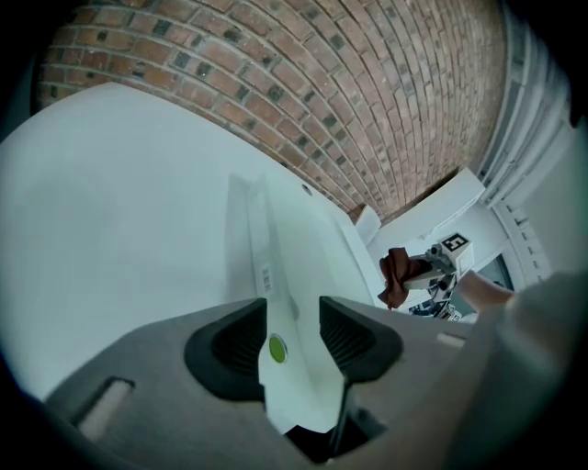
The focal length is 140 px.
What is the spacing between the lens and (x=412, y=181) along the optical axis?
31.24 inches

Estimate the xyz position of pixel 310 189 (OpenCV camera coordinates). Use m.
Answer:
(0.072, -0.177, 0.567)

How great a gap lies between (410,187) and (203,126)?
4.207ft

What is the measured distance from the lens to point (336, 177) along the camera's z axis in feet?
2.068

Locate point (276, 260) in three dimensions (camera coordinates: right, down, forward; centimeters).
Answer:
(-1.7, 2.9, 13.9)

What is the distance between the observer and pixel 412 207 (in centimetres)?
106.3

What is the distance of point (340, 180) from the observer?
2.140 feet

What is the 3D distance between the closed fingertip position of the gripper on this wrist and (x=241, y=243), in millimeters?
116

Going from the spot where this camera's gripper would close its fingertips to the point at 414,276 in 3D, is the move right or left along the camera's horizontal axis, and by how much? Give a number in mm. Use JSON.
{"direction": "right", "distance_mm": 255}

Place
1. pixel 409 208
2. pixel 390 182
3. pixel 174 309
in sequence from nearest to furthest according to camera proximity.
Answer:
pixel 174 309 → pixel 390 182 → pixel 409 208

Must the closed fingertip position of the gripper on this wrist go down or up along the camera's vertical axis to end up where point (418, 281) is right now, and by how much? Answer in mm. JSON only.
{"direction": "down", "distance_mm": 50}

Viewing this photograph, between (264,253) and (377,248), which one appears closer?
(264,253)

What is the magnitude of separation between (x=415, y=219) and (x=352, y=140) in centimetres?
101.3

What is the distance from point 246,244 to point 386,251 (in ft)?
4.232

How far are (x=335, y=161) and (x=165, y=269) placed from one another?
0.638 m

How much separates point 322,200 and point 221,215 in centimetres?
51.7

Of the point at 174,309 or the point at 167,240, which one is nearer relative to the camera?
the point at 174,309

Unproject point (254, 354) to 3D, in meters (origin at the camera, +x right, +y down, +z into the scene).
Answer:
(-0.025, 0.082, 0.073)

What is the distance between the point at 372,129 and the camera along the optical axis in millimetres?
439

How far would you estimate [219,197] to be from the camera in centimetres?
19.8

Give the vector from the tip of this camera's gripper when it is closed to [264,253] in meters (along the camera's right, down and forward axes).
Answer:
(-0.041, -0.028, 0.047)

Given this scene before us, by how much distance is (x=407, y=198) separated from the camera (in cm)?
99.8

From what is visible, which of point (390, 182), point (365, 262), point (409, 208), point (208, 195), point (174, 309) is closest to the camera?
point (174, 309)

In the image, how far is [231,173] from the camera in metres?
0.252

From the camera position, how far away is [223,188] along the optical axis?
0.215 metres

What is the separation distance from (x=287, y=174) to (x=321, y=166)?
0.183 metres
